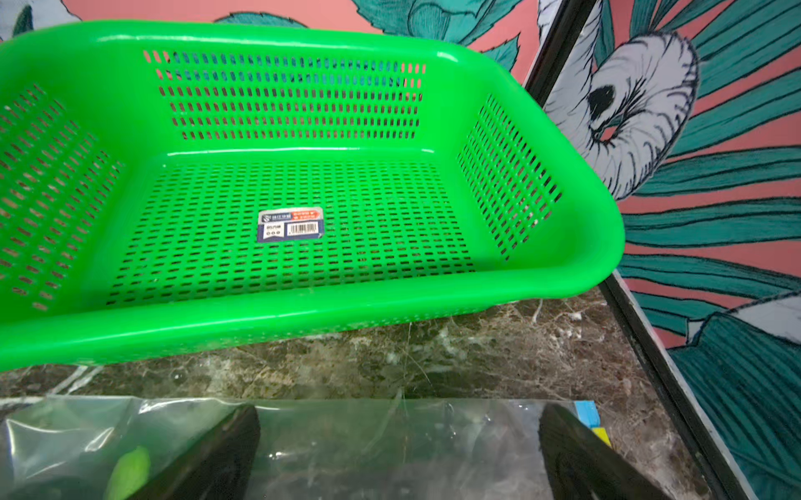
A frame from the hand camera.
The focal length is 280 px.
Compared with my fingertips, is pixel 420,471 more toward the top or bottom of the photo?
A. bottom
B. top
A
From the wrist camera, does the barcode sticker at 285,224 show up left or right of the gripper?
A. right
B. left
B
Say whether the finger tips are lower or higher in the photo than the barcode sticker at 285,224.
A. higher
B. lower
B
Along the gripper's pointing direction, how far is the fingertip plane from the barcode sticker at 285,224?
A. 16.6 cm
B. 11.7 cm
A
